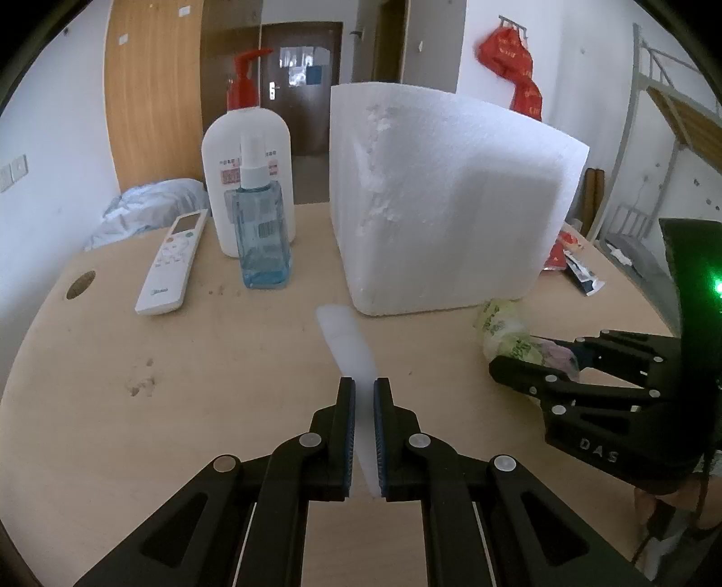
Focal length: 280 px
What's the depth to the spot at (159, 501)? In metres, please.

Maybe 0.099 m.

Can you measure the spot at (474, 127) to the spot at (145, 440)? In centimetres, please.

They're about 26.9 cm apart.

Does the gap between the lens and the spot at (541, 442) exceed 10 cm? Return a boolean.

true

